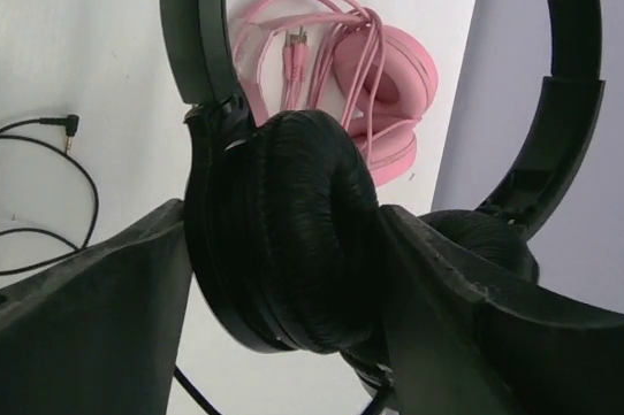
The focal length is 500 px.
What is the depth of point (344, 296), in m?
0.117
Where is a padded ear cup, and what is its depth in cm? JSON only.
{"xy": [307, 213], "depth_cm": 11.2}
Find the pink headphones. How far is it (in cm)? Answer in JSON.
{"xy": [379, 61], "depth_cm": 43.4}
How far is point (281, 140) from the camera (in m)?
0.115
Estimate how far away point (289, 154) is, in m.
0.114
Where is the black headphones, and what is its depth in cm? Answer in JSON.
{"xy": [280, 198], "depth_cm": 11.0}
